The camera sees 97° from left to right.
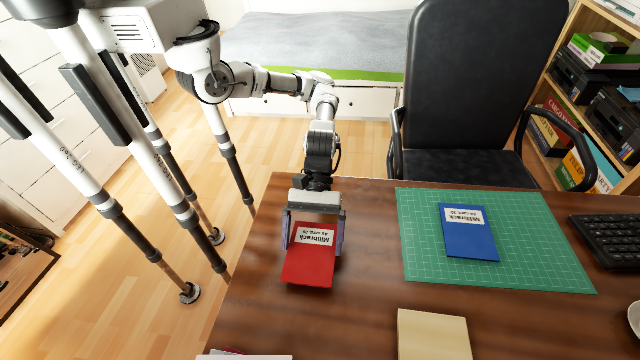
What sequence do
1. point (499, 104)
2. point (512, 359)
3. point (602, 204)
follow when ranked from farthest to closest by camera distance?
1. point (499, 104)
2. point (602, 204)
3. point (512, 359)

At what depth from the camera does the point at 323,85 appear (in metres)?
0.852

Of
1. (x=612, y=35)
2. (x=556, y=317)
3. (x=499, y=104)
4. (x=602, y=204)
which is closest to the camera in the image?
(x=556, y=317)

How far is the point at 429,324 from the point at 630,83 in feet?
5.974

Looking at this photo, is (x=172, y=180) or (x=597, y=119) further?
(x=597, y=119)

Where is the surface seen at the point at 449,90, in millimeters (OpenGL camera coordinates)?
(481, 333, -1056)

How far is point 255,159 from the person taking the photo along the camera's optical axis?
2.037 meters

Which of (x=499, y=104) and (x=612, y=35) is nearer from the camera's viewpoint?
(x=499, y=104)

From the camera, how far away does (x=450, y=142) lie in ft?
3.884

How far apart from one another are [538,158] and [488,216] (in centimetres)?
159.9

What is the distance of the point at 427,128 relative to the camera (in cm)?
115.6

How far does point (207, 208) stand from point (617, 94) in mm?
2188

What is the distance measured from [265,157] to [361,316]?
1.630 meters

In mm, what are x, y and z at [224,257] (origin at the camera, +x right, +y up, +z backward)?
(-506, -410, -1505)

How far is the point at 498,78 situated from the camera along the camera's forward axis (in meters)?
1.015

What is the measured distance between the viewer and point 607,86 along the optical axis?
1.366 m

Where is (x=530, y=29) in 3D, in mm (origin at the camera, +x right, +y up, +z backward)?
(679, 485, -916)

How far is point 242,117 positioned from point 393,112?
5.485ft

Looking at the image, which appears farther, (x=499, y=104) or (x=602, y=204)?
(x=499, y=104)

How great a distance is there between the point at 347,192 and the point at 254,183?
3.996 ft

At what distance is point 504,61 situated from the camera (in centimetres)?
98.0

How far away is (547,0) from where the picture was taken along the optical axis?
86.7cm

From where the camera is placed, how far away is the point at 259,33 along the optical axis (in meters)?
2.015
